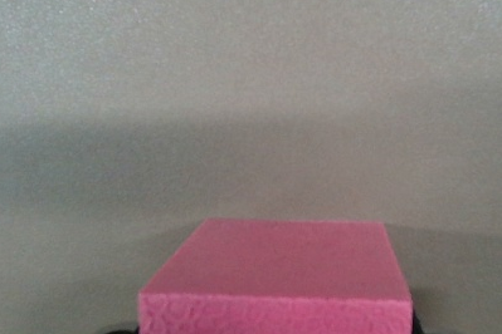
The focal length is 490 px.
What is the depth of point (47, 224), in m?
0.167
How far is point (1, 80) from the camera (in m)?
0.160
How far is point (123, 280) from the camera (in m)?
0.168
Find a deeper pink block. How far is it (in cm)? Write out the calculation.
Position in the image: (274, 320)
Opposite edges: (140, 322), (410, 322)
Span in pixels = 410 - 140 = 270 px
True span: about 5.9 cm
Distance = focal length * true span / span in pixels = 490 * 5.9 / 270 = 10.7 cm
